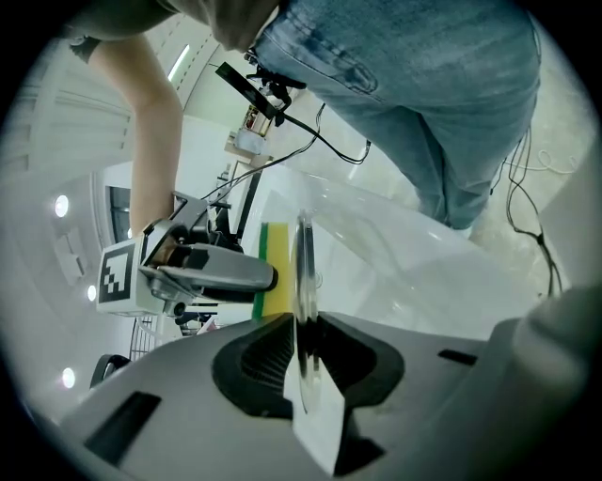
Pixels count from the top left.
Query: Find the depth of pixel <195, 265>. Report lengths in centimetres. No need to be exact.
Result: 9 centimetres
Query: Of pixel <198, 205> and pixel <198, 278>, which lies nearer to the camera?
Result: Pixel <198, 278>
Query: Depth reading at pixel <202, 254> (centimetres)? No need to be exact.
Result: 10 centimetres
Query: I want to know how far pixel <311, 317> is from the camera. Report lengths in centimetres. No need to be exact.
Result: 10 centimetres
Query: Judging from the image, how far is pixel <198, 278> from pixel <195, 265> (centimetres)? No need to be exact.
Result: 1 centimetre
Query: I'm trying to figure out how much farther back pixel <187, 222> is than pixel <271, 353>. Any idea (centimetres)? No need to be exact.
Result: 6 centimetres
